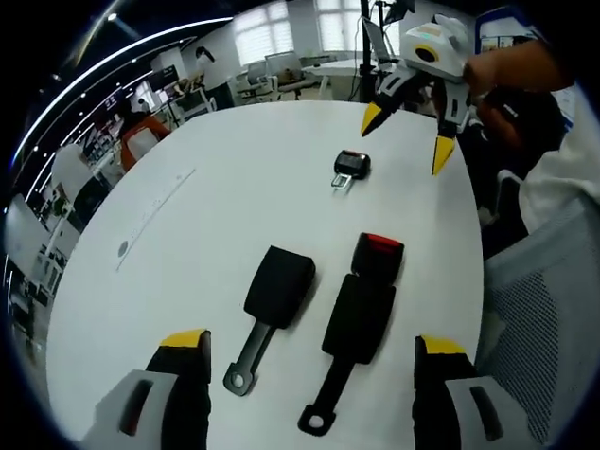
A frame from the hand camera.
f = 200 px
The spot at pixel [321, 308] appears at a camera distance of 0.18m.
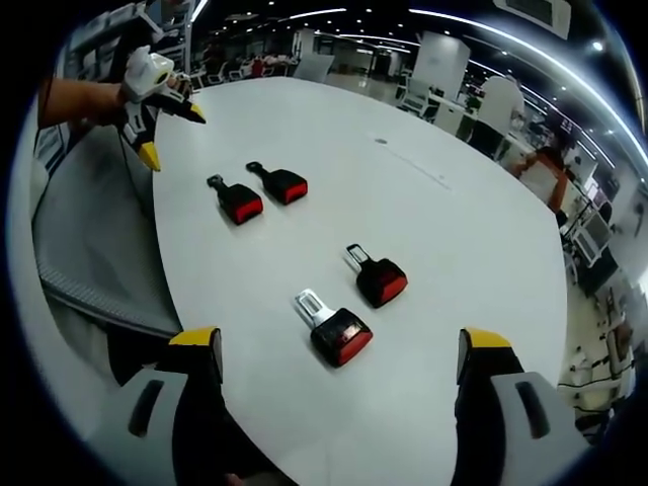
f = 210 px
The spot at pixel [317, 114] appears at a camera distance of 0.72m.
